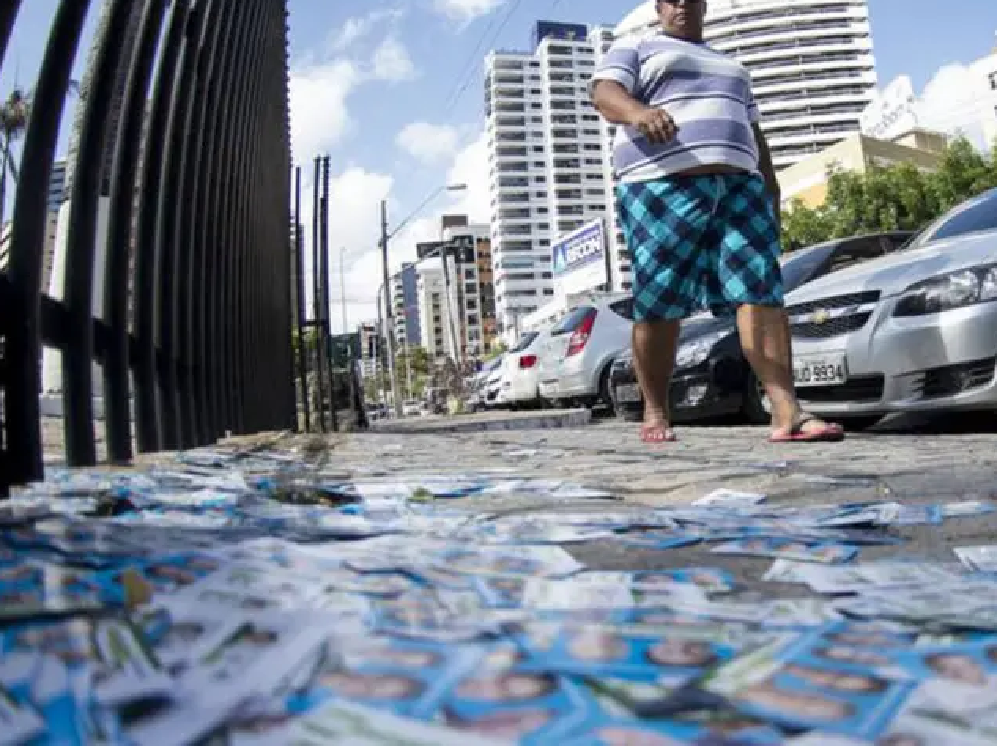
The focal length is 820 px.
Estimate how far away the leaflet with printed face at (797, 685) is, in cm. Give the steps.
Edge pixels: (720, 667), (897, 712)
True span ≈ 15.8 cm
Apparent span = √((897 - 720)² + (712 - 667)²) = 183 px
Distance from the camera = focal length · true span / apparent span = 820 · 15.8 / 183 = 70.8 cm
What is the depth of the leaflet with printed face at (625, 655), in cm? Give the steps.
Edge pixels: (517, 640), (728, 659)
True span ≈ 20.8 cm
Apparent span = √((728 - 517)² + (659 - 640)²) = 212 px
Distance from the camera = focal length · true span / apparent span = 820 · 20.8 / 212 = 80.5 cm
